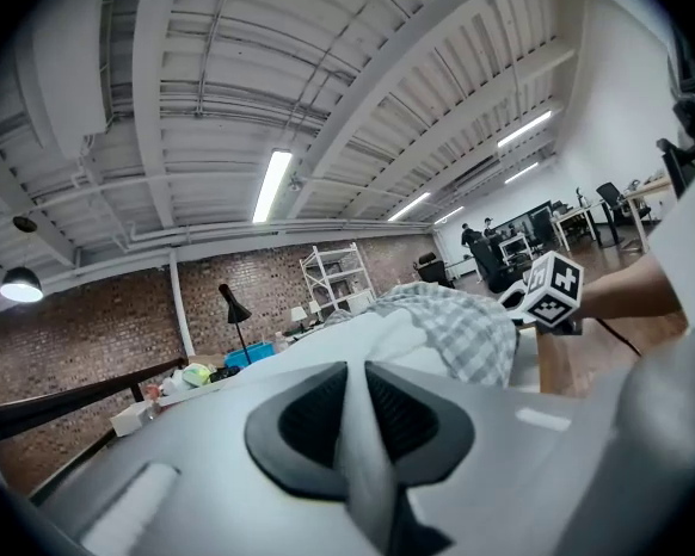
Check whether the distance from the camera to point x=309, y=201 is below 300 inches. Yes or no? Yes
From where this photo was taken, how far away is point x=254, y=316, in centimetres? The depth is 263.7 centimetres.
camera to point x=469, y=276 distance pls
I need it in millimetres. The camera is 4846 millimetres from point x=469, y=276.
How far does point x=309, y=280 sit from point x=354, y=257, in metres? I'd say 1.240 metres.
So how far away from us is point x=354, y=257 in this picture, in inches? Point x=354, y=257 sits about 161.1 inches away.
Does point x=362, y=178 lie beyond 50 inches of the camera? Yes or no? Yes
